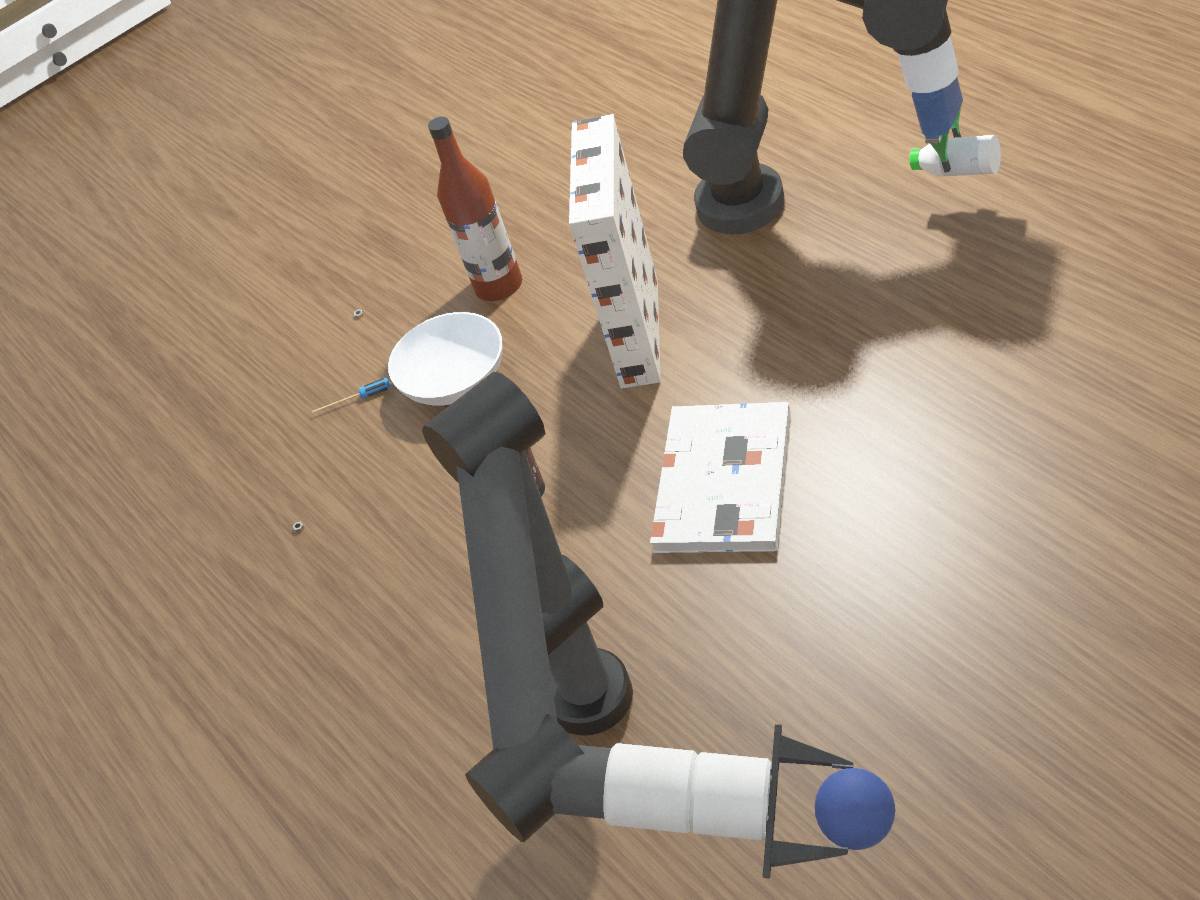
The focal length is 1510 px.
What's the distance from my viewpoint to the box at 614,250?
Approx. 189 cm
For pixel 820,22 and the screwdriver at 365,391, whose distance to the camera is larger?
Pixel 820,22
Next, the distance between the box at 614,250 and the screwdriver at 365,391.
Approx. 48 cm
